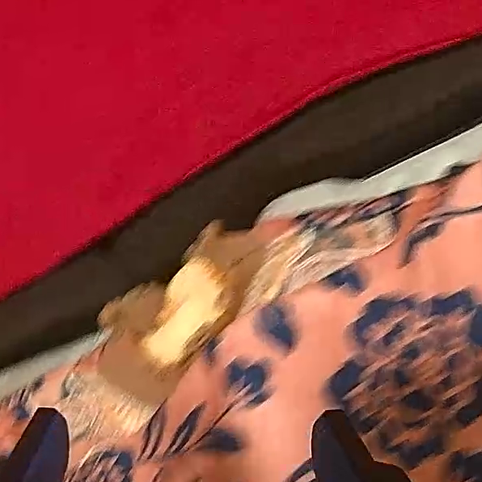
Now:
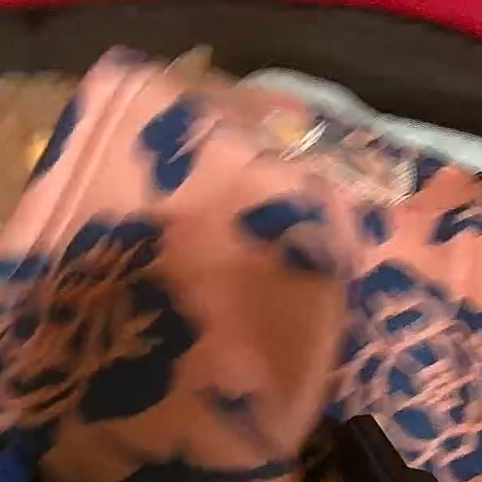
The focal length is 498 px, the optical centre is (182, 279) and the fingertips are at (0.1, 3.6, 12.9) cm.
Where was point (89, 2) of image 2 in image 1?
[136, 217]
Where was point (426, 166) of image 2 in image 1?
[399, 205]
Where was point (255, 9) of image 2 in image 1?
[255, 149]
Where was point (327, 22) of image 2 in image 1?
[306, 126]
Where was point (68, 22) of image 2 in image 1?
[129, 240]
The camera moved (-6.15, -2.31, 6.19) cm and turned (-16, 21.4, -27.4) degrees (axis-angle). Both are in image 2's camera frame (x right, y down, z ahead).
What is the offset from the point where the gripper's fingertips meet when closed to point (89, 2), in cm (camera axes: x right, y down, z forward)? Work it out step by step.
Same point in image 1: (136, 217)
Lens distortion: too large to triangulate
Estimated depth ~ 27.3 cm
Right of the camera ~ -5.8 cm
Down from the camera ~ -17.3 cm
Offset = (right, down, depth) - fingertips = (-5.8, -17.3, 27.3) - (0.1, 3.6, 12.9) = (-5.9, -20.9, 14.4) cm
Between the fingers? no
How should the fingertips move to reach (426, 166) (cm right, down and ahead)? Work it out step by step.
Same point in image 1: (399, 205)
Lens distortion: large, but it has little effect on this depth
Without the rotation = (399, 205) rotated by (16, -21.4, 27.4) degrees = (253, 136)
Parallax in x = 253 - 426 = -173 px
Pixels from centre = 253 - 182 = 71 px
Depth = (focal length * move right - pixels from centre * move ahead) / parallax = (498 * (-6.15) - 71 * 6.19) / (-173) = (-3062.7 - 439.49) / (-173) = -3502.19 / (-173) = 20.2 cm
Right of the camera ~ 11.1 cm
Down from the camera ~ -5.1 cm
Offset = (right, down, depth) - fingertips = (11.1, -5.1, 20.2) - (0.1, 3.6, 12.9) = (11.0, -8.7, 7.3) cm
Between the fingers? no
